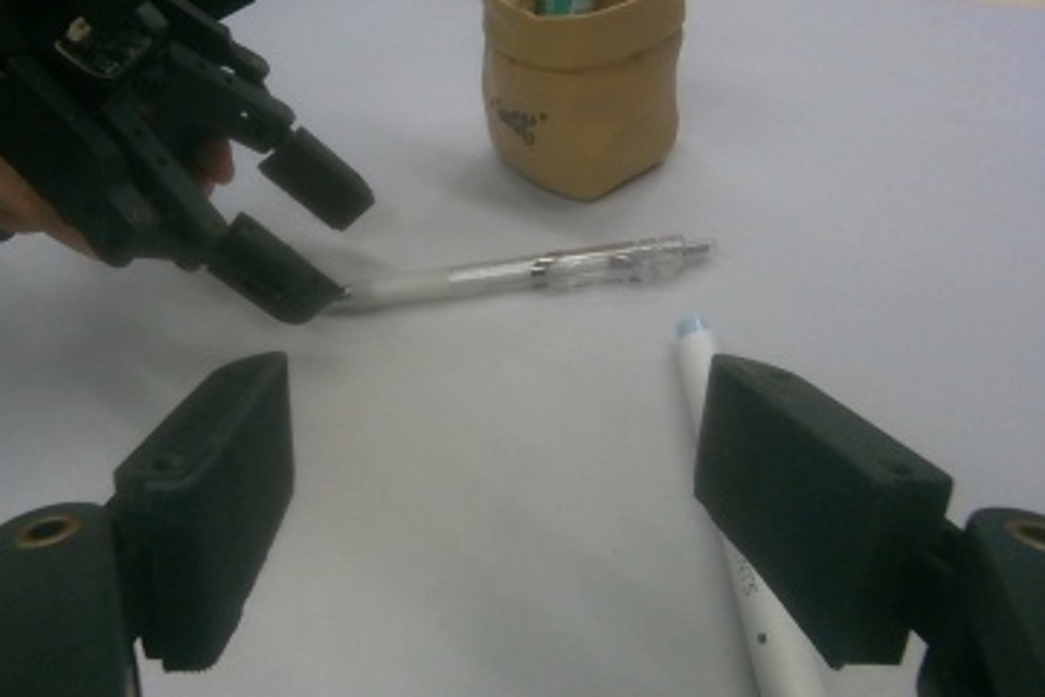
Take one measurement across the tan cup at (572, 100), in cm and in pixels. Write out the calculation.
Real size ≈ 7.6 cm
Endpoints: (486, 100), (674, 100)
Size in the image = 674 - 486 = 188 px
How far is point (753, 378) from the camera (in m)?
0.088
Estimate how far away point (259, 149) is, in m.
0.238
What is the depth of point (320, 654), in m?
0.163
